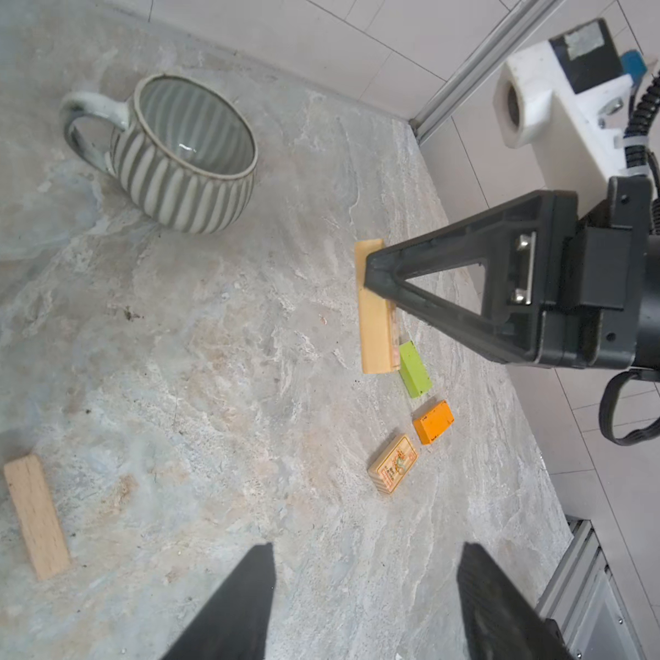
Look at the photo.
In this frame, does nudging the plain tan block at (23, 473) right put more distance between it and the gripper? (Y/N)
N.
Direction in the image for moving the striped mug to the plain tan block at (23, 473)? Answer up or down.
down
What depth direction, closer to the camera or farther from it, takes the striped mug to the plain tan block at (23, 473)?
closer
